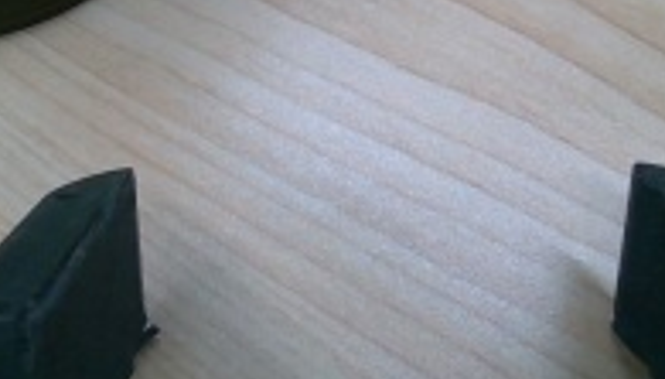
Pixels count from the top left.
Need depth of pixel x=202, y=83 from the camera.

124 millimetres

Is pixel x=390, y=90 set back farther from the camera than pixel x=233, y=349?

yep

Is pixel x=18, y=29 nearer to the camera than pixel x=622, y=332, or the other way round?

pixel x=622, y=332

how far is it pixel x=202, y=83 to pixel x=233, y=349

46 millimetres

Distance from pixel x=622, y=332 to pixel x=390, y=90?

51 millimetres

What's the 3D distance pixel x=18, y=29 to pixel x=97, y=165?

32 millimetres

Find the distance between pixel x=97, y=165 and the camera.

117 millimetres

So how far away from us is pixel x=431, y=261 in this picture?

110 millimetres

